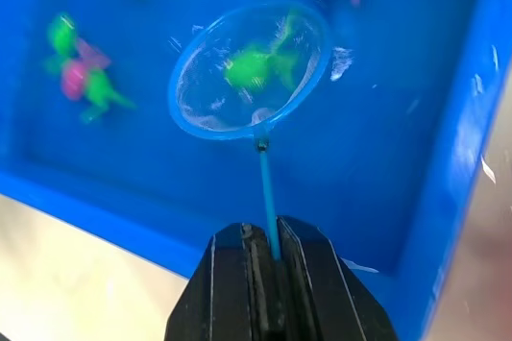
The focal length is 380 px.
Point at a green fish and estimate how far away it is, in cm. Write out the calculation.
Position in the image: (100, 93)
Opposite edges: (95, 69), (108, 110)
Size in pixels = sqrt((108 - 95)^2 + (110 - 69)^2) = 43 px
Physical size ≈ 2.5 cm
Depth = focal length * physical size / size in pixels = 380 * 2.5 / 43 = 22.1 cm
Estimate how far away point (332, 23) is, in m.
0.164
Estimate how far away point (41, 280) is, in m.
0.285
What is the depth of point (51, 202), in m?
0.172
